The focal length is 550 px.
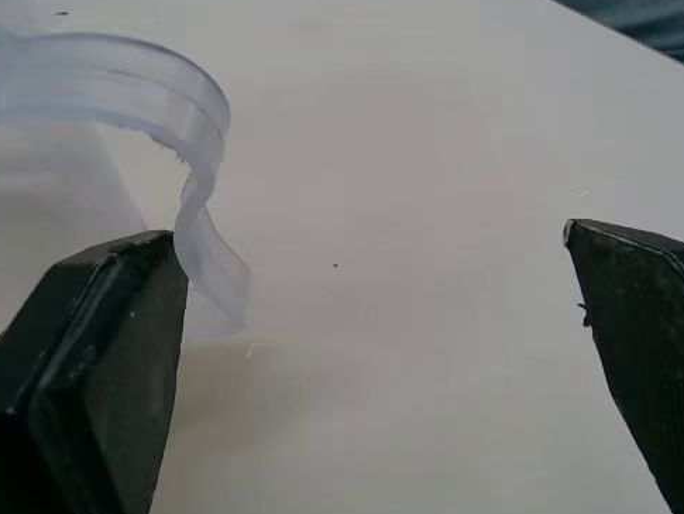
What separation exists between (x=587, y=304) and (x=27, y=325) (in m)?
0.09

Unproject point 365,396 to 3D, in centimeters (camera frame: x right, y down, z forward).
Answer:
(0.6, 3.5, 14.0)

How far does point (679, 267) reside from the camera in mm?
71

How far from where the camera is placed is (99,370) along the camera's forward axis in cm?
6.2

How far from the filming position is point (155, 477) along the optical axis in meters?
0.08

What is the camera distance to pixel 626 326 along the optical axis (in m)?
0.08

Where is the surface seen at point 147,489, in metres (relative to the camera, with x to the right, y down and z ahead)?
(-0.026, 0.031, 0.074)

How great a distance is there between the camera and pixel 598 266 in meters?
0.09

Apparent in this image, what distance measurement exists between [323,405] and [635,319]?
7.9 centimetres

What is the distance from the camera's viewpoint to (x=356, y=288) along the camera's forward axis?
15.5 centimetres

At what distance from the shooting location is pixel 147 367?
7.5cm

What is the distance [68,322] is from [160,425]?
0.079 ft

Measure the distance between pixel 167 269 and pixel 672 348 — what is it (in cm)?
7.2

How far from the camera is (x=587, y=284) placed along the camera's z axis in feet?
0.31

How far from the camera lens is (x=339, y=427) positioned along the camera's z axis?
13.5 cm

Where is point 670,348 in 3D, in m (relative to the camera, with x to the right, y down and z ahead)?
(0.042, 0.012, 0.071)

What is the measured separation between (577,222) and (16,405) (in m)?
0.09
